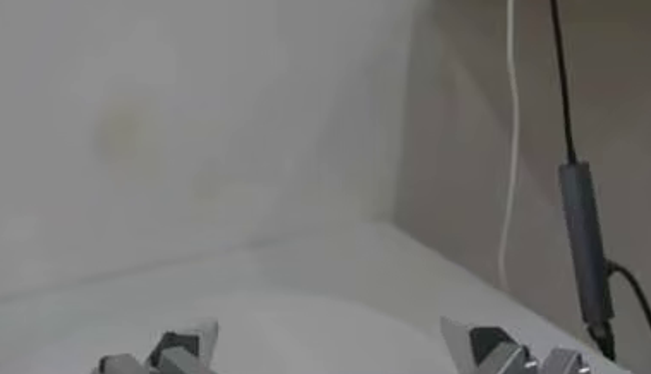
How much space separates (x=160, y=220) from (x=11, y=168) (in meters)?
0.153

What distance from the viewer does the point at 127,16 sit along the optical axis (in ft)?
1.806

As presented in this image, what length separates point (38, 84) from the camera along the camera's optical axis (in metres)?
0.534

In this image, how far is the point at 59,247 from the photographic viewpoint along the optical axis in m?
0.567

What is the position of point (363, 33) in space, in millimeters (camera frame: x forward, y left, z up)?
(638, -41, 171)

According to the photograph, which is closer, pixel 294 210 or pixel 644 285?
pixel 294 210

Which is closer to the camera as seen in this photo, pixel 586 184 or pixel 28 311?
pixel 586 184

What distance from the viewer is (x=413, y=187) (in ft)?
2.281

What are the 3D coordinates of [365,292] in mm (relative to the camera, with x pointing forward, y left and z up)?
(493, -34, -92)

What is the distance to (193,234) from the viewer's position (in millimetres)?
612

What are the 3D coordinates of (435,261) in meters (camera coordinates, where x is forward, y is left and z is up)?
(0.543, -0.104, -0.071)

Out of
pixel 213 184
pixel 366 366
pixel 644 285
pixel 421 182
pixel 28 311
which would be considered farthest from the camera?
pixel 644 285

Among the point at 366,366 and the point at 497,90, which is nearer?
the point at 366,366

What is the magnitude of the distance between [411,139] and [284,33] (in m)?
0.197

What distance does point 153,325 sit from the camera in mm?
454

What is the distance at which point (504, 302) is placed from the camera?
0.450 metres

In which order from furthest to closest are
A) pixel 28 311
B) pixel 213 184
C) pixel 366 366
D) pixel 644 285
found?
pixel 644 285
pixel 213 184
pixel 28 311
pixel 366 366

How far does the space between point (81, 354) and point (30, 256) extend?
20.3 centimetres

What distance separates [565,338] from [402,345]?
11.6 centimetres

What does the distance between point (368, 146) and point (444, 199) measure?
126 mm

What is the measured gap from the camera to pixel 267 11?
596mm

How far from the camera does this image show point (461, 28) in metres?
0.676

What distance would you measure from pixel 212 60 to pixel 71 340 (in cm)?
30.8
